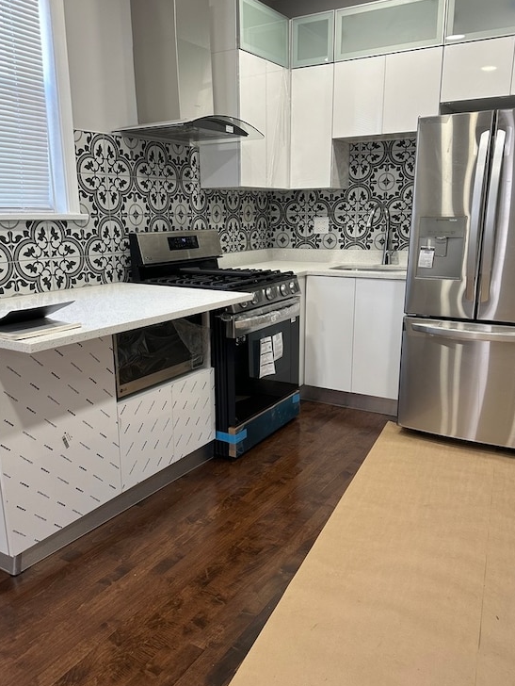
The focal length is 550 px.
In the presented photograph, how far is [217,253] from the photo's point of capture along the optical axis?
11.4 feet

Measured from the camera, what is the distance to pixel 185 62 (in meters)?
2.84

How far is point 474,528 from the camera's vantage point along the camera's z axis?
2.25m

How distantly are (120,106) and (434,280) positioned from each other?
1868mm

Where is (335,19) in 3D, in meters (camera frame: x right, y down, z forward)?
(0.49, -2.04, 3.52)

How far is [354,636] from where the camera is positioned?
5.49 feet

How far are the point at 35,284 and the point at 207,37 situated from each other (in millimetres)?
1658

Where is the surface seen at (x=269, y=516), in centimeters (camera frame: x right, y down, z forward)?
(5, 75, 235)

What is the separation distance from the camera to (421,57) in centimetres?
329

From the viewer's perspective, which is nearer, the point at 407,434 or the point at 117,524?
the point at 117,524

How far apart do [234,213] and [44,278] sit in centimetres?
170

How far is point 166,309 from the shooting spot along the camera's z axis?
2161 millimetres

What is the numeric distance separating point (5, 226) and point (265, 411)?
161cm

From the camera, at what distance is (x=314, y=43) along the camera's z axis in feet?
11.9

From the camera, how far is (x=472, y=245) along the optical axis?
9.22 ft

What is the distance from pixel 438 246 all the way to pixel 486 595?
1727 millimetres

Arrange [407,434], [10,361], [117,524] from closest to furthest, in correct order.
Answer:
[10,361] < [117,524] < [407,434]

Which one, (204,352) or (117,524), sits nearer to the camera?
(117,524)

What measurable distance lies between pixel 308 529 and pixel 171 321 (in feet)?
3.55

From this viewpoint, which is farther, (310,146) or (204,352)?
(310,146)

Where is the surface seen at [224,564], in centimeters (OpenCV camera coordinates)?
(-12, 82, 203)

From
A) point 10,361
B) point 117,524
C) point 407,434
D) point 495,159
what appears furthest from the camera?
point 407,434

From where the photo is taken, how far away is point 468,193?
9.12 ft
